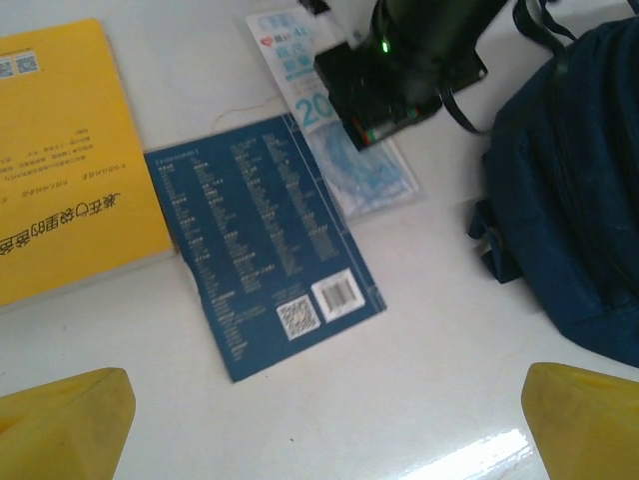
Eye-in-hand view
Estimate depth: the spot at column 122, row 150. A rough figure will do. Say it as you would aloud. Thirty centimetres
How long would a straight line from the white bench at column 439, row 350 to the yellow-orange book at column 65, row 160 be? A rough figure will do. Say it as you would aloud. Thirty-two centimetres
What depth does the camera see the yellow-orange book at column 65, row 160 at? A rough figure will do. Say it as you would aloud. Twenty-nine centimetres
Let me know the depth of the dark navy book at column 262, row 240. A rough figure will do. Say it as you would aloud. Thirty centimetres
